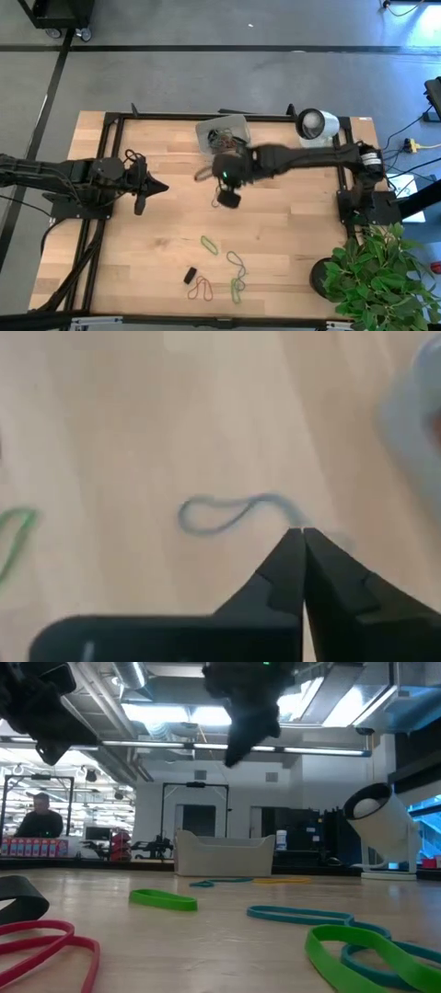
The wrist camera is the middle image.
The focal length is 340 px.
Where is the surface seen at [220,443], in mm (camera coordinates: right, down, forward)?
(1, -44, 279)

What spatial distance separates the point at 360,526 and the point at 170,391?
0.192 meters

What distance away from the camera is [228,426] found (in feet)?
0.918

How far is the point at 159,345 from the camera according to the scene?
0.287m

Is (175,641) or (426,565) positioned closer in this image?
(175,641)

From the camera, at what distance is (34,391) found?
286 mm

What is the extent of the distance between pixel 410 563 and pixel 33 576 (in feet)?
0.968

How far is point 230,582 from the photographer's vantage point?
0.268 m

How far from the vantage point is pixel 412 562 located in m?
0.265

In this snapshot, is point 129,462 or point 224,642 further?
point 129,462

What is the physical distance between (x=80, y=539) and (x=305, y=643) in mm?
190

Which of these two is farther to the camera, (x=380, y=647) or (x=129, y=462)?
(x=129, y=462)

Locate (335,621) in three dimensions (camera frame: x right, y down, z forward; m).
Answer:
(0.023, 0.025, 0.067)

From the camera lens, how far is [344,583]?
65 mm

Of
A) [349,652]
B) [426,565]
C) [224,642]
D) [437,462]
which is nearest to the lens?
[224,642]

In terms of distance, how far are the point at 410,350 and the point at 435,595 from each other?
21.5 cm

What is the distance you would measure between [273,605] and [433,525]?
10.60 inches

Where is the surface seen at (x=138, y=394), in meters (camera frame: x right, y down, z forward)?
(-0.065, -0.083, 0.284)

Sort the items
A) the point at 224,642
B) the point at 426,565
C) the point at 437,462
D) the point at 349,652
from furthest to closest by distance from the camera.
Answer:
1. the point at 426,565
2. the point at 437,462
3. the point at 349,652
4. the point at 224,642

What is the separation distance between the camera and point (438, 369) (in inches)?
10.92

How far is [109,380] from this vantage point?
28.5cm

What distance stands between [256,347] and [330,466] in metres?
0.119

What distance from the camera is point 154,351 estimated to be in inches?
11.30
